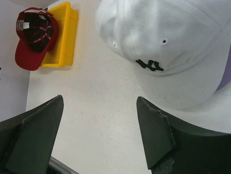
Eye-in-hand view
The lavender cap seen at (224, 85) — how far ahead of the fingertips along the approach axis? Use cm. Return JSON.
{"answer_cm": 7.3}

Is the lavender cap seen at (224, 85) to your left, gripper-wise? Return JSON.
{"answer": false}

